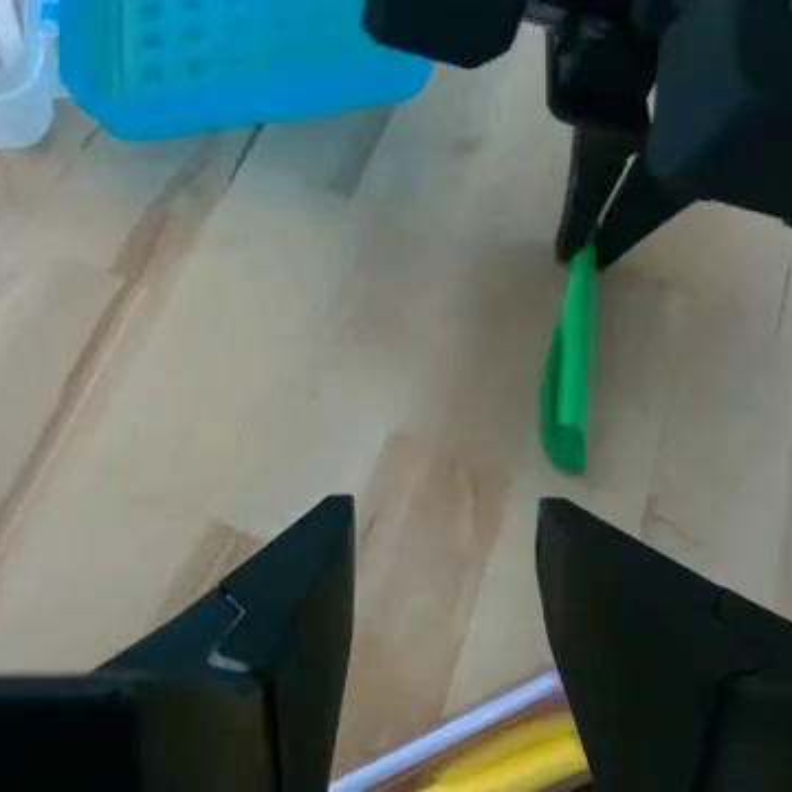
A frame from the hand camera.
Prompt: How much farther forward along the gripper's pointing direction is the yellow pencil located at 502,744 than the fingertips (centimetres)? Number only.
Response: 5.9

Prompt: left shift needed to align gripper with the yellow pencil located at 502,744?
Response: Nope

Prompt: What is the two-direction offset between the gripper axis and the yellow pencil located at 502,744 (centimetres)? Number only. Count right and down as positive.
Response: [2.4, 10.4]

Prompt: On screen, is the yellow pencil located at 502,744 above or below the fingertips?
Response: Below

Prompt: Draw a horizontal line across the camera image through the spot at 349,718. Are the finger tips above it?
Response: Yep

